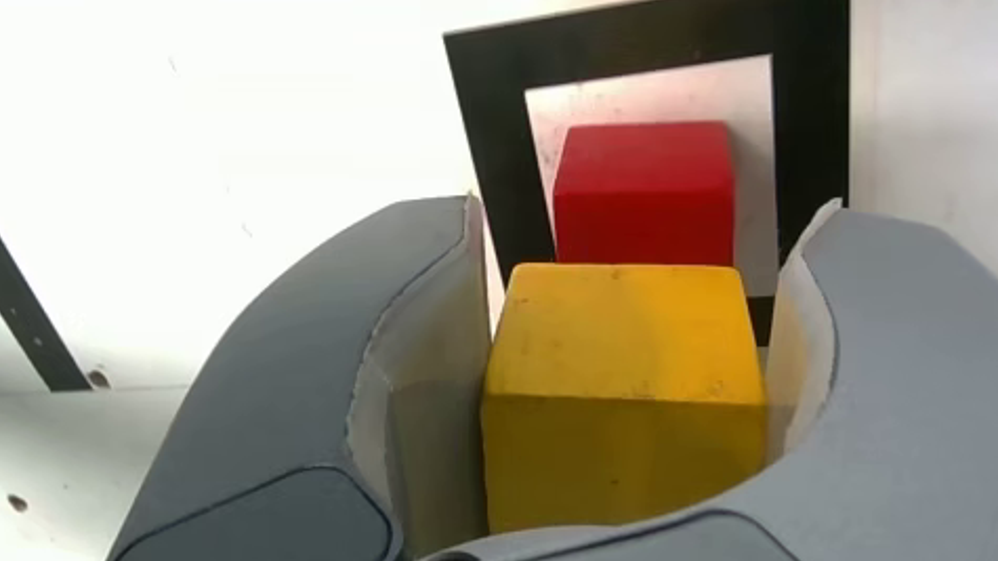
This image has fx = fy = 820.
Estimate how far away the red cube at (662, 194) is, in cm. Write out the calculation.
Physical size: about 3.8 cm
Edges: (553, 194), (734, 194)
Size in pixels = 734 - 553 = 181 px
Distance from the camera = focal length * physical size / size in pixels = 820 * 3.8 / 181 = 17.2 cm
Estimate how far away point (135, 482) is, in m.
0.337
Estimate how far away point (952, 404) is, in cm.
7.0
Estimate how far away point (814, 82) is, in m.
0.199
